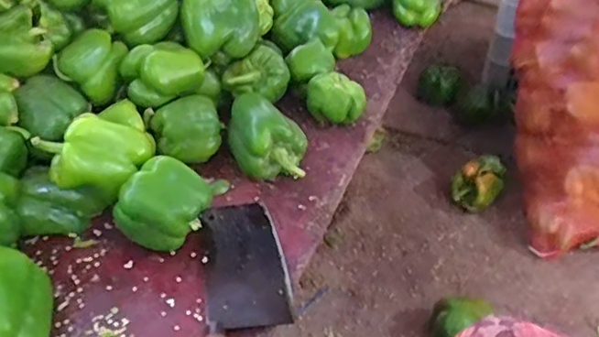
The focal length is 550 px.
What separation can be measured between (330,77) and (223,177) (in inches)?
8.91

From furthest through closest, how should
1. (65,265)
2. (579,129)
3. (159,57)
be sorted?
(579,129) > (159,57) > (65,265)

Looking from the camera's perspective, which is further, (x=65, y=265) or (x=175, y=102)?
(x=175, y=102)

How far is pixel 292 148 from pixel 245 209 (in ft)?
0.317

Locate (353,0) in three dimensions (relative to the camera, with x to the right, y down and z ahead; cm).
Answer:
(9.9, -30.5, 99.8)

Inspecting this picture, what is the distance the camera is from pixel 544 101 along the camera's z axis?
1.165 m

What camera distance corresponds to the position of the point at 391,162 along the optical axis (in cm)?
128.7

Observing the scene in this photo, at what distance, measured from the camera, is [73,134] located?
58.6 cm

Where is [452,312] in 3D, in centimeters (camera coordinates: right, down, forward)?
(23.4, 22.0, 83.9)

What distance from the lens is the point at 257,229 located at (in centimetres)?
65.5

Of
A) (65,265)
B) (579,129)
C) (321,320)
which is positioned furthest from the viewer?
(579,129)

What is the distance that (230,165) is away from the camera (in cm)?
72.7

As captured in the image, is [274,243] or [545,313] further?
[545,313]

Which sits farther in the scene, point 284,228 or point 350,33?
point 350,33

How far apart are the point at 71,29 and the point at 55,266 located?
303 millimetres

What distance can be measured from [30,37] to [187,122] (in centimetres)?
21.2

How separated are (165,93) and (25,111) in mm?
166

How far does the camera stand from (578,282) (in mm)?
992

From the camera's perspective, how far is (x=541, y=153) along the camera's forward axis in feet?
3.872

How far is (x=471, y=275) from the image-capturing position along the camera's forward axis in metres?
1.004

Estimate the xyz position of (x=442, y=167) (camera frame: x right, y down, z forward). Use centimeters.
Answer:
(32.2, -0.3, 123.5)

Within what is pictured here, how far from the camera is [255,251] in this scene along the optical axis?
630mm

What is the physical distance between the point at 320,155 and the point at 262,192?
106mm
